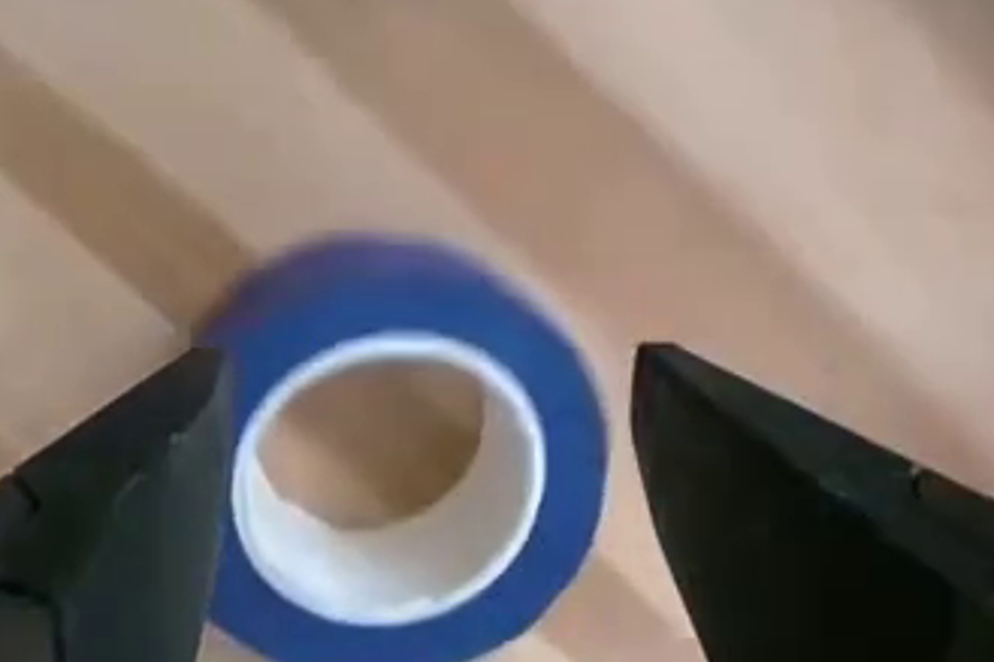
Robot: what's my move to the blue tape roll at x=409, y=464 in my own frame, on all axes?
Left by 0 cm; down by 4 cm; forward by 4 cm.
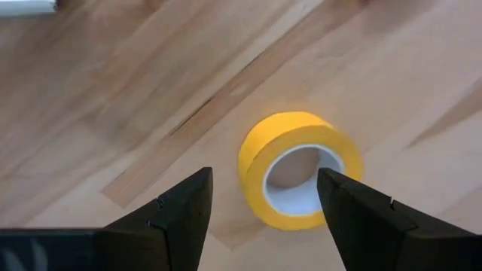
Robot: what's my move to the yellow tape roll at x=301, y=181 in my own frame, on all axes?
Right by 3 cm; down by 2 cm; forward by 4 cm.
